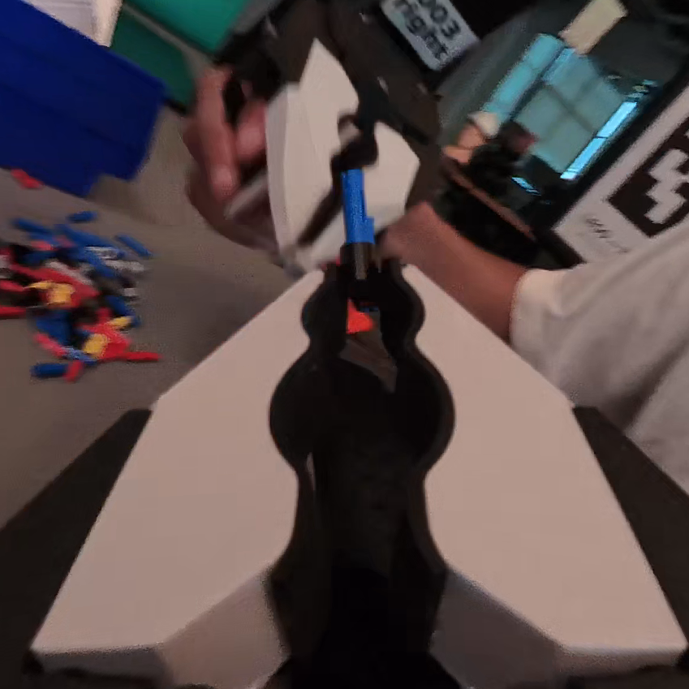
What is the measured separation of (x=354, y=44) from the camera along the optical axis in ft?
0.88

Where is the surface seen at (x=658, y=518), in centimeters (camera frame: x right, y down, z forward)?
(3.8, 2.1, 7.7)

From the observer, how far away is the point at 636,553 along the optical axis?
7.3cm

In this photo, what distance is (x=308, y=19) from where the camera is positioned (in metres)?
0.25

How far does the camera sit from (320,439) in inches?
14.61

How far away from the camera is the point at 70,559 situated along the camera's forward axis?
0.07 meters

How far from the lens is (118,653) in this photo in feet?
0.21

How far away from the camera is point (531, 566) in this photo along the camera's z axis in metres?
0.07

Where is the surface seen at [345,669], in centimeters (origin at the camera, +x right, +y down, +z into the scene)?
(0.1, 12.9, 25.8)

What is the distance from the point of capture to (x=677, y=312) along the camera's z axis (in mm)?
410

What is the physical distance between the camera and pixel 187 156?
0.69 m
